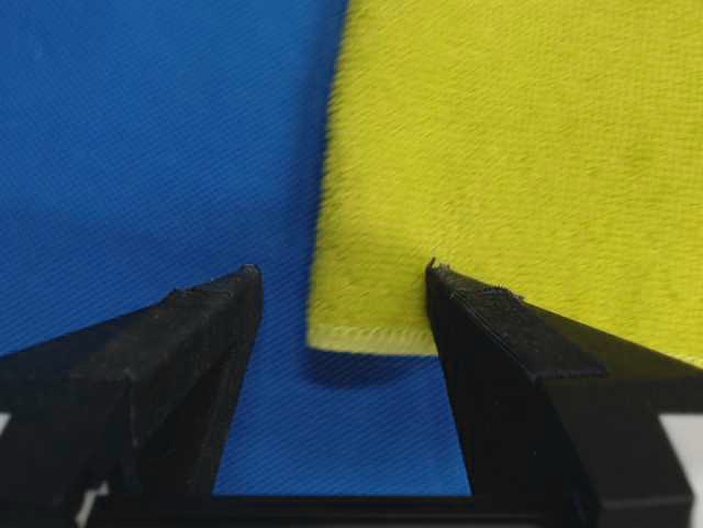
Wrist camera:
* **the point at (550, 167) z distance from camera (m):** 0.165
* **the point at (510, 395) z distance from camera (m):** 0.105
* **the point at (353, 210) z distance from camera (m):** 0.163
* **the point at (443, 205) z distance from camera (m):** 0.163
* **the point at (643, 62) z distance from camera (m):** 0.169
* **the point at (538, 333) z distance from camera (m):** 0.111
